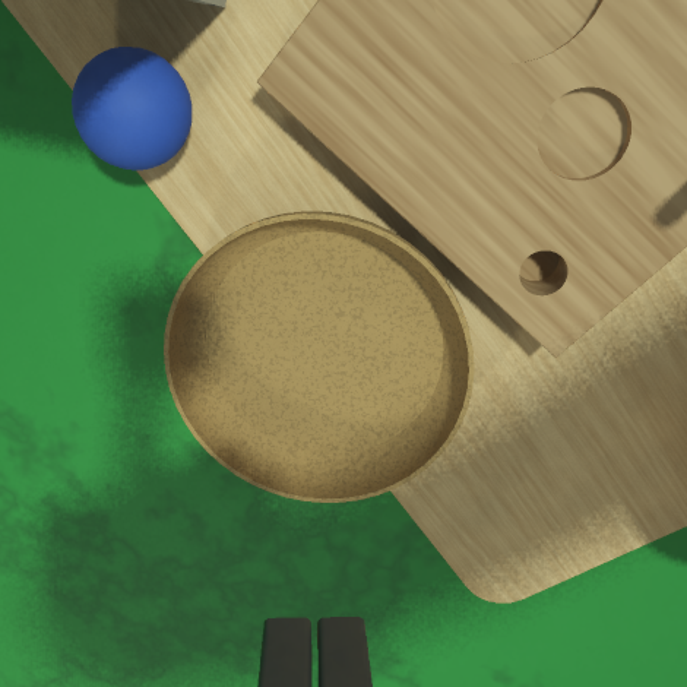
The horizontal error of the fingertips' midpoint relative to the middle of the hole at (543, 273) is 59 millimetres.
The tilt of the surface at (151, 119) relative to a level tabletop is 39°.
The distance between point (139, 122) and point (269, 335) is 97 millimetres.
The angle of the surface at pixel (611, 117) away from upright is 90°.
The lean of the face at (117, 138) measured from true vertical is 67°.
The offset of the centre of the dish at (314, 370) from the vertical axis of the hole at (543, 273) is 88 millimetres.
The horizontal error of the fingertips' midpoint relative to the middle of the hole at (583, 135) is 92 millimetres.
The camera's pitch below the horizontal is 68°.
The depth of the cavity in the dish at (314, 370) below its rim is 20 millimetres.
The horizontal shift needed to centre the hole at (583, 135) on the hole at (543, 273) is 46 millimetres.
